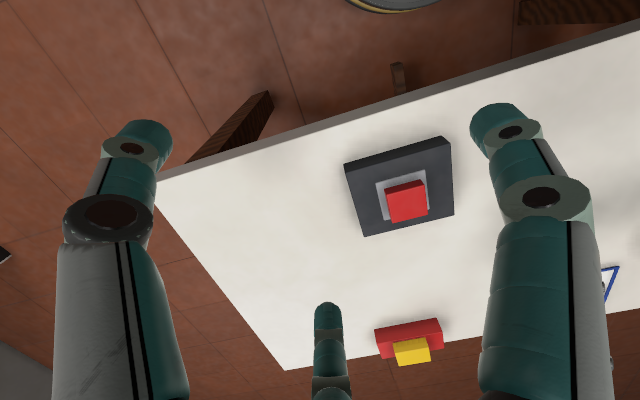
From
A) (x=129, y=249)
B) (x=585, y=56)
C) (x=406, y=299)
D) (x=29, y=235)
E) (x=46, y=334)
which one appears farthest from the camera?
(x=46, y=334)

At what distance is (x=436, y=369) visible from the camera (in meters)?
2.212

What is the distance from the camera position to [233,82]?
1017 mm

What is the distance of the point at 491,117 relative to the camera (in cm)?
10.0

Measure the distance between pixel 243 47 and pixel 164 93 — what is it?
364 millimetres

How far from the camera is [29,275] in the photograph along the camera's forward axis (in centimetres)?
156.0

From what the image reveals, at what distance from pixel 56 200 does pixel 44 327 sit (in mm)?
1200

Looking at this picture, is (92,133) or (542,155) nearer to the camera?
(542,155)

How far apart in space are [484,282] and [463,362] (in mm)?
2145

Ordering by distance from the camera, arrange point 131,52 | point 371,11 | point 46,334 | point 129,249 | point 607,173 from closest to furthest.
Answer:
1. point 129,249
2. point 607,173
3. point 371,11
4. point 131,52
5. point 46,334

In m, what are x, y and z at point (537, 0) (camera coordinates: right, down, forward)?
(0.668, -0.613, 0.821)

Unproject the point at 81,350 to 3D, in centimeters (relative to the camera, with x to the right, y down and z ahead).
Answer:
(-4.1, 2.6, 4.6)

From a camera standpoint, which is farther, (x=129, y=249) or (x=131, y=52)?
(x=131, y=52)

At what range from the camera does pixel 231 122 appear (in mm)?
706

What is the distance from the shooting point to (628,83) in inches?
13.44

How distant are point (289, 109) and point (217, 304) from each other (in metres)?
1.339

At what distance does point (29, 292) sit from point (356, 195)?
90.30 inches

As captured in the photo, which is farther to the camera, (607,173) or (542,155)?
(607,173)

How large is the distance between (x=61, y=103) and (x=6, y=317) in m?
1.725

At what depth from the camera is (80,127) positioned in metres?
1.101

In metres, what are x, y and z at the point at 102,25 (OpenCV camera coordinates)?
(-0.746, -0.598, 0.915)

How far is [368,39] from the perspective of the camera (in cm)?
94.8

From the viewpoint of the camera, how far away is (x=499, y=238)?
2.67 inches
